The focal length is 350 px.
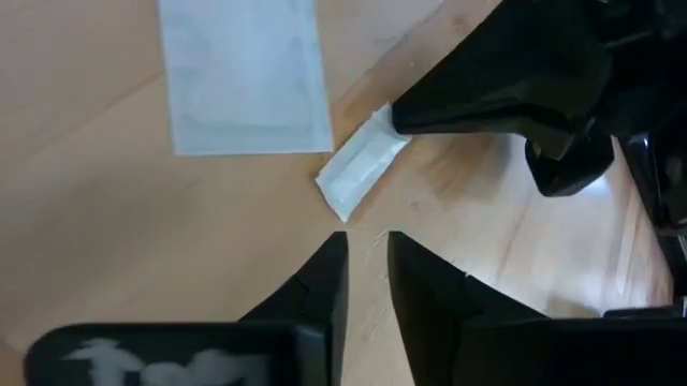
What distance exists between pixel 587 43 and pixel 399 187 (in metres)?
0.092

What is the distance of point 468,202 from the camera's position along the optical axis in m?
0.196

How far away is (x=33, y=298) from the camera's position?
0.270ft

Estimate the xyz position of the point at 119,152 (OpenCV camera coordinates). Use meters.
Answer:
(-0.062, -0.011, 0.096)

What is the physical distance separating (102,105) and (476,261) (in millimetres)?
183

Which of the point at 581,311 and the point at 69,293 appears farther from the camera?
the point at 581,311

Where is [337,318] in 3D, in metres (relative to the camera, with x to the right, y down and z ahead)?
(-0.001, 0.026, 0.072)

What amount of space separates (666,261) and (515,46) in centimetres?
49.8

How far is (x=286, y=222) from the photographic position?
0.411 ft

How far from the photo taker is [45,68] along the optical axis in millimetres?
88

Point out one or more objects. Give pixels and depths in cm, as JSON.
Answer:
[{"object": "strip", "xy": [360, 173], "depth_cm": 14.9}]

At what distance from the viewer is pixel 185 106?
108mm

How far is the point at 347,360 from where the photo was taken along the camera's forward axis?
0.135 m

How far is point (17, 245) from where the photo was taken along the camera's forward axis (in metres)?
0.082

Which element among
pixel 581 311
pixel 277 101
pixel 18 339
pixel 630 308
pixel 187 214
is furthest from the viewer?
pixel 630 308

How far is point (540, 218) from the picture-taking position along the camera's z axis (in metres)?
0.248

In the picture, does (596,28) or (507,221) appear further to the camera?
(507,221)

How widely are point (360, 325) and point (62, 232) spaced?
0.341ft
